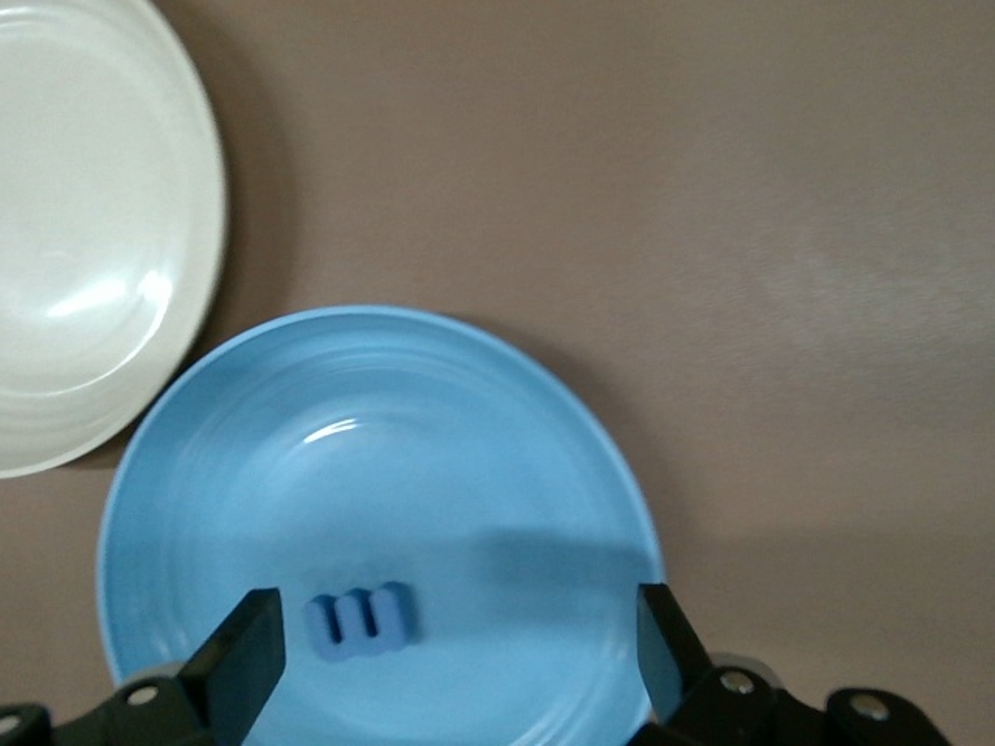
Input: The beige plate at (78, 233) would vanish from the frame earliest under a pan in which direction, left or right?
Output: Right
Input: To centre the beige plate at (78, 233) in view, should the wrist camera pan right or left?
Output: Left
